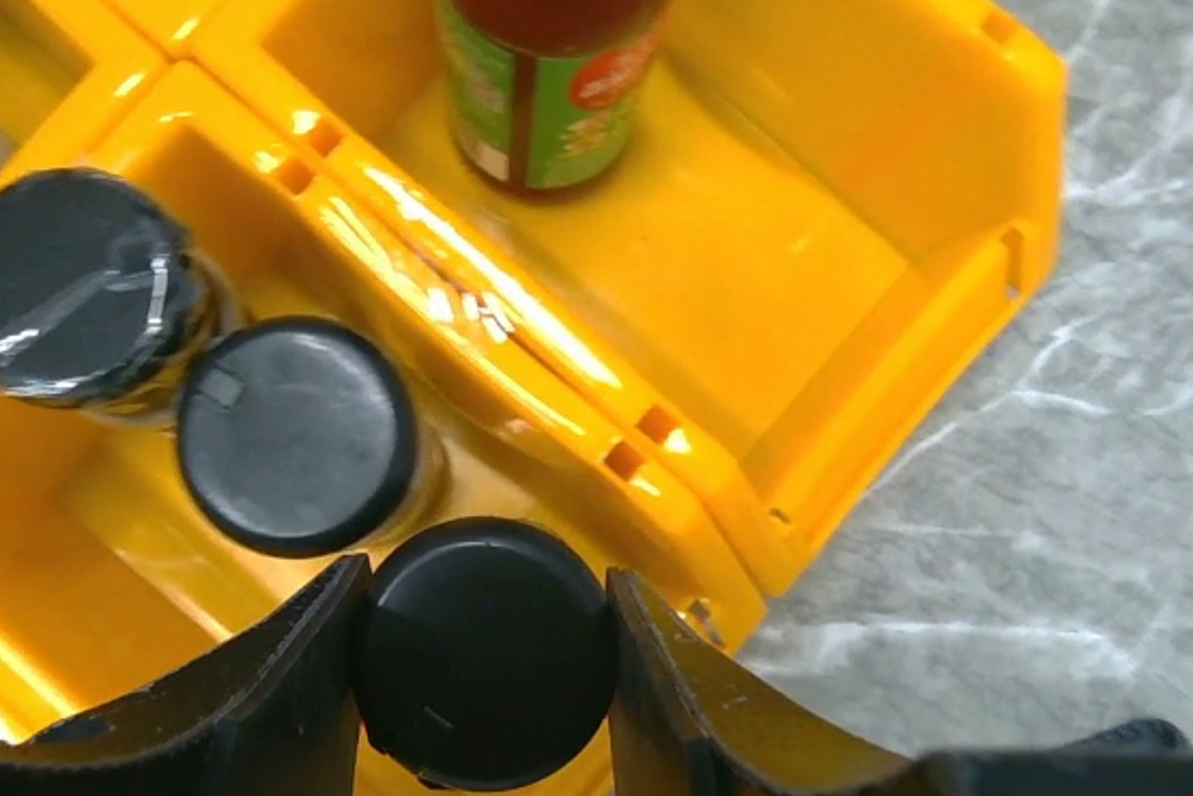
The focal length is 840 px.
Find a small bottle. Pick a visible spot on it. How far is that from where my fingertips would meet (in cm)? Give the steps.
Where the fingertips would meet: pixel (494, 583), depth ≈ 14.9 cm
Small bottle: pixel (553, 41), depth ≈ 16.3 cm
Forward = object depth - fingertip depth = 16.3 - 14.9 = 1.4 cm
Right of the fingertips ≈ 1.1 cm
Down from the fingertips ≈ -10.3 cm
Straight-line distance = √(forward² + right² + down²) = √(1.4² + 1.1² + (-10.3)²) = 10.5 cm
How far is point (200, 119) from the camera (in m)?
0.169
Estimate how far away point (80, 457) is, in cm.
23.4
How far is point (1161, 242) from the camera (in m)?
0.255
